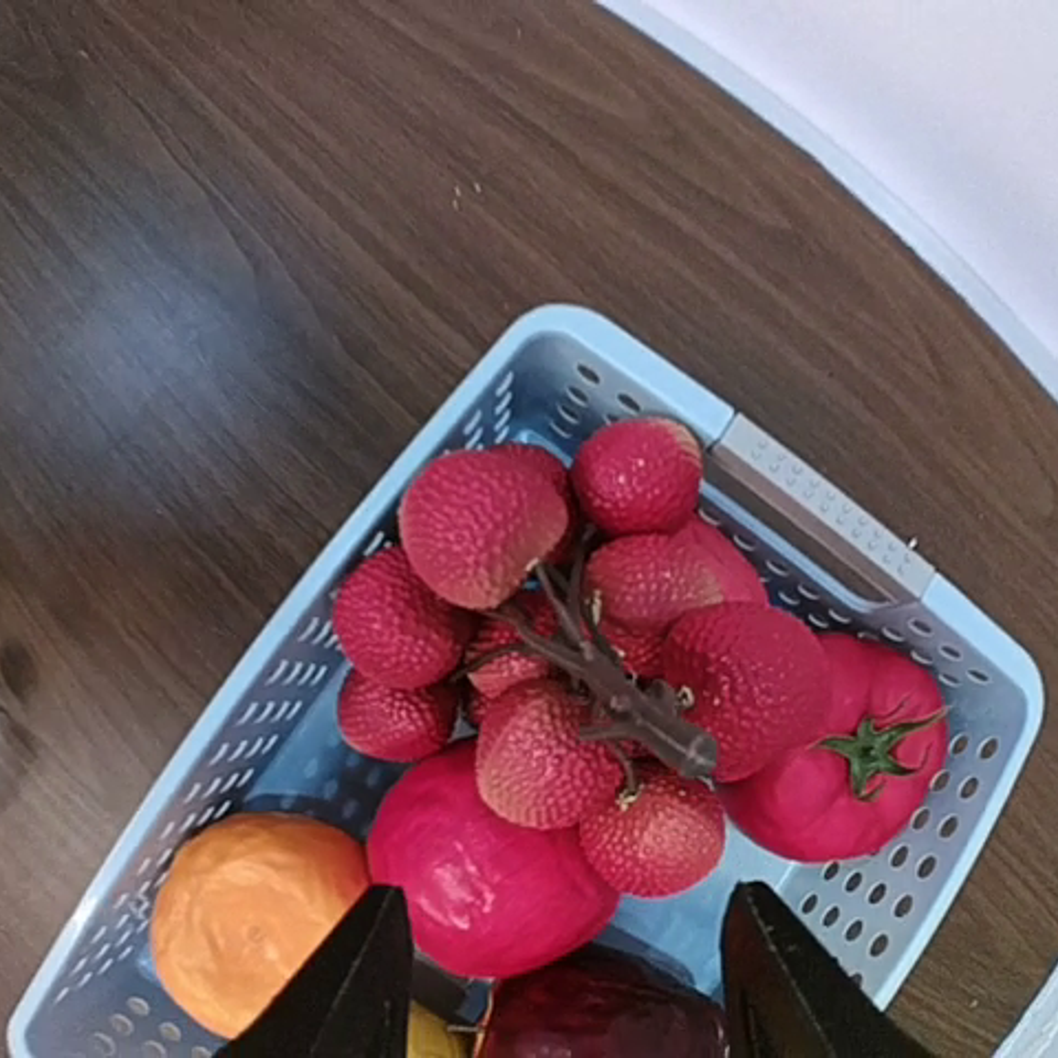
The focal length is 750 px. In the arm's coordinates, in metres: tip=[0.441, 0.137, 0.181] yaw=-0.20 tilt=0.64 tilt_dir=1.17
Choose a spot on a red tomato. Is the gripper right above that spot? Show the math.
Red tomato: at (858, 757)
Spot straight below the gripper: (519, 824)
Offset right in the image ≈ 0.106 m
Offset up in the image ≈ 0.006 m
Image right, in the arm's axes = (cos(yaw), sin(yaw)) = (cos(-0.20), sin(-0.20)) = (0.980, -0.199)
Image up, in the arm's axes = (-sin(yaw), cos(yaw)) = (0.199, 0.980)
Move = offset right * image right + offset up * image up = 0.106 * (0.980, -0.199) + 0.006 * (0.199, 0.980) = (0.105, -0.015) m
New position = tip + move = (0.441, 0.137) + (0.105, -0.015) = (0.546, 0.122) m
Length of the move = sqrt(0.105^2 + (-0.015)^2) = 0.106 m
Lined up (within 0.02 m)? 0.106 >= 0.02, so no
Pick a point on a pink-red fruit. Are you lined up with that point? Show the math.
Pink-red fruit: at (490, 867)
Spot straight below the gripper: (519, 824)
Offset right in the image ≈ -0.006 m
Offset up in the image ≈ -0.016 m
Image right, in the arm's axes = (cos(yaw), sin(yaw)) = (cos(-0.20), sin(-0.20)) = (0.980, -0.199)
Image up, in the arm's axes = (-sin(yaw), cos(yaw)) = (0.199, 0.980)
Move = offset right * image right + offset up * image up = -0.006 * (0.980, -0.199) + (-0.016) * (0.199, 0.980) = (-0.009, -0.014) m
New position = tip + move = (0.441, 0.137) + (-0.009, -0.014) = (0.432, 0.123) m
Length of the move = sqrt((-0.009)^2 + (-0.014)^2) = 0.017 m
Lined up (within 0.02 m)? 0.017 < 0.02, so yes
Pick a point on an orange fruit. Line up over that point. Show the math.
Orange fruit: at (252, 922)
Spot straight below the gripper: (519, 824)
Offset right in the image ≈ -0.077 m
Offset up in the image ≈ -0.040 m
Image right, in the arm's axes = (cos(yaw), sin(yaw)) = (cos(-0.20), sin(-0.20)) = (0.980, -0.199)
Image up, in the arm's axes = (-sin(yaw), cos(yaw)) = (0.199, 0.980)
Move = offset right * image right + offset up * image up = -0.077 * (0.980, -0.199) + (-0.040) * (0.199, 0.980) = (-0.083, -0.024) m
New position = tip + move = (0.441, 0.137) + (-0.083, -0.024) = (0.358, 0.113) m
Length of the move = sqrt((-0.083)^2 + (-0.024)^2) = 0.086 m
Lined up to begin with (within 0.02 m)? 0.086 >= 0.02, so no
